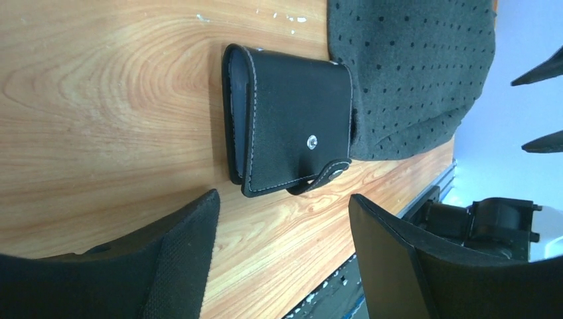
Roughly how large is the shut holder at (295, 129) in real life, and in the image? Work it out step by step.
Physical size ~ 7.5 cm
Edges: (287, 54), (287, 189)
Apparent size = 189 - 54 = 135 px
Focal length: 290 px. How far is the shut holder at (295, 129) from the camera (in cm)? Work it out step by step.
Distance from the camera = focal length * physical size / apparent size = 290 * 7.5 / 135 = 16.1 cm
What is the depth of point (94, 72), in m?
0.104
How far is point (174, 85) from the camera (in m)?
0.128
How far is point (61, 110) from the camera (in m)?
0.098
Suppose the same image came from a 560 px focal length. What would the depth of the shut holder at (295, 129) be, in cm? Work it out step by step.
Distance from the camera = focal length * physical size / apparent size = 560 * 7.5 / 135 = 31.1 cm
